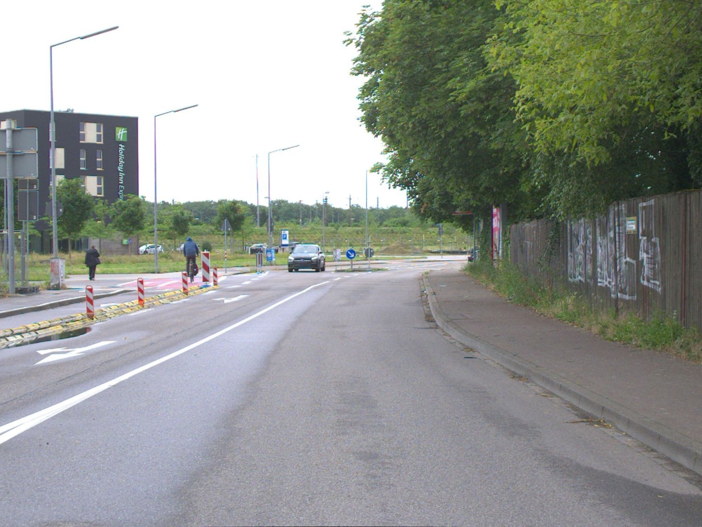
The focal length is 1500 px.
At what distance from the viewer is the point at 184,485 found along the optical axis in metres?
9.79

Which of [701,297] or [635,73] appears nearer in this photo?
[635,73]

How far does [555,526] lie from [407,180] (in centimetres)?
5672

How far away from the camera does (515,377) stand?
18.2 m

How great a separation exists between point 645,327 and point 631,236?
2.19 m

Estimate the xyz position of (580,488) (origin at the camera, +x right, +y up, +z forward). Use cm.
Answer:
(154, -149, 1010)

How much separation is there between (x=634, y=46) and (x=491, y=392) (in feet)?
20.7

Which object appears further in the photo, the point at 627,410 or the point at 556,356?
the point at 556,356

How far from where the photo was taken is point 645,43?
11.3 m

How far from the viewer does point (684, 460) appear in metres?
11.1

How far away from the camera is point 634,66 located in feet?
38.0

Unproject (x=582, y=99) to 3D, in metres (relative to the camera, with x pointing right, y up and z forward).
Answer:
(1.99, 1.40, 12.95)

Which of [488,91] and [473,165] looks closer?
[488,91]

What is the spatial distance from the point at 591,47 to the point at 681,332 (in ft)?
25.8

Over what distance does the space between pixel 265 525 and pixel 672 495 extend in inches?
114

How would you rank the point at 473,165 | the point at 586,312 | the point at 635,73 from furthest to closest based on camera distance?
the point at 473,165 > the point at 586,312 > the point at 635,73

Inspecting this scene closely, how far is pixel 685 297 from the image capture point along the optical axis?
20.6 meters

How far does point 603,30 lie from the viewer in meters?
12.0

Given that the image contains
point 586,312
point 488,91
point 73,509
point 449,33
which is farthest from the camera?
point 586,312

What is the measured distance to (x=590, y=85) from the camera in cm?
1228

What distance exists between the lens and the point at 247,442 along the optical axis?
12.0m

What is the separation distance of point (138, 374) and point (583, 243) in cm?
1433

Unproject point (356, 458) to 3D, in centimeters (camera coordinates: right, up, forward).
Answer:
(4, -144, 1126)
